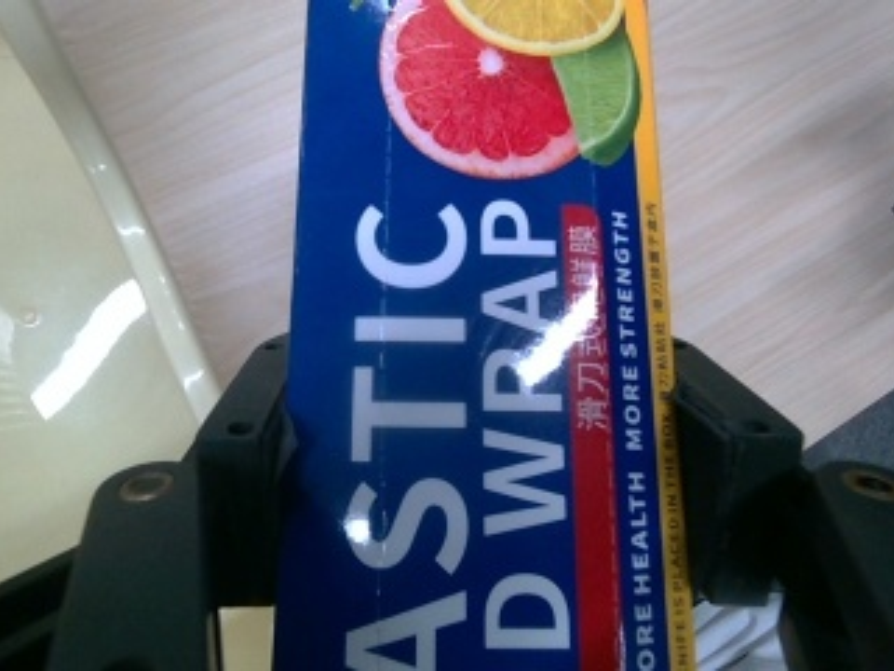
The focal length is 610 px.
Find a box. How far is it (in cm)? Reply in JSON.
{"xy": [484, 549], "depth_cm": 7.8}
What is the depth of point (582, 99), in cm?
9.2
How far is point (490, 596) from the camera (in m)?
0.08
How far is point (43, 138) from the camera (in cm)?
30.9
